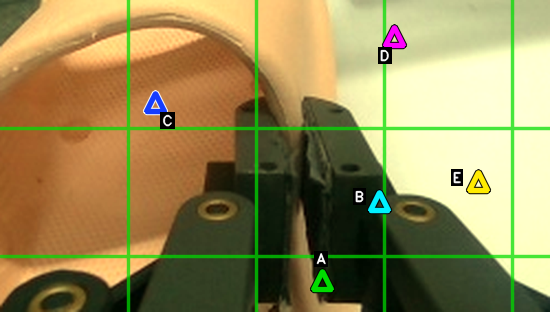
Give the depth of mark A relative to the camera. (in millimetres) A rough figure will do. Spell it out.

Eighty-five millimetres.

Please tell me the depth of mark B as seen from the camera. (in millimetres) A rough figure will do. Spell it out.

Seventy-eight millimetres.

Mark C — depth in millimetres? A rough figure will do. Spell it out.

One hundred fifty-six millimetres.

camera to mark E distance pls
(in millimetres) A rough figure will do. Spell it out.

One hundred eighty-four millimetres.

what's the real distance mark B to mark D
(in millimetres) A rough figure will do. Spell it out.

One hundred sixty millimetres.

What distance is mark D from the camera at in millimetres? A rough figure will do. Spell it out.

Two hundred twenty millimetres.

